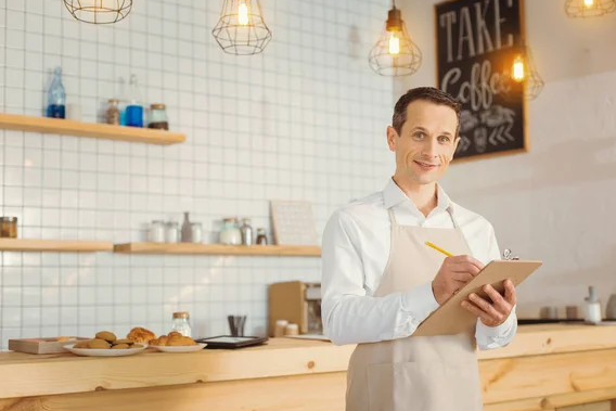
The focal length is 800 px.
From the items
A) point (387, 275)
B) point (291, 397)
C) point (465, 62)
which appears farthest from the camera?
point (465, 62)

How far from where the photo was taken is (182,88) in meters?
4.82

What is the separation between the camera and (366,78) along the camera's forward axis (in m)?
5.69

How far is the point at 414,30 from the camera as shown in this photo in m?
5.63

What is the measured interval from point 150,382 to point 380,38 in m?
3.79

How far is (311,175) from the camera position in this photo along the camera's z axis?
5.35 m

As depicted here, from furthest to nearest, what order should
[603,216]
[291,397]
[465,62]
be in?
[465,62] > [603,216] > [291,397]

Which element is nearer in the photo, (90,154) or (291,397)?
(291,397)

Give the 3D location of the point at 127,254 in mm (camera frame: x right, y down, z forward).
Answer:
(-1026, 277, 4543)

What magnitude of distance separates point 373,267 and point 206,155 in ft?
9.65

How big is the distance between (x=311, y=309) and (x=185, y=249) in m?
0.88

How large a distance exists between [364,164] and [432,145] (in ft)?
11.7

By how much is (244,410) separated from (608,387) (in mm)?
1904

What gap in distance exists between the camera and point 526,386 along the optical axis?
3.36m

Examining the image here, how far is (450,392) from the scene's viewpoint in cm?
212

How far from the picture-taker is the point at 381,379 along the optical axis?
2082 millimetres

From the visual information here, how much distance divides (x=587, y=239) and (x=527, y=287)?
0.48 m

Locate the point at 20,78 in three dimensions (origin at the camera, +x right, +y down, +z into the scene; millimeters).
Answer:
(-1543, -680, 4286)

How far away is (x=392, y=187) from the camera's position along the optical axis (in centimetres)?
219

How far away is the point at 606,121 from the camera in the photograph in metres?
4.39

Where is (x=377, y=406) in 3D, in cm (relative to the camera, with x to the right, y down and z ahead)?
(18, 52, 209)

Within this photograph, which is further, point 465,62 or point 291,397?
point 465,62
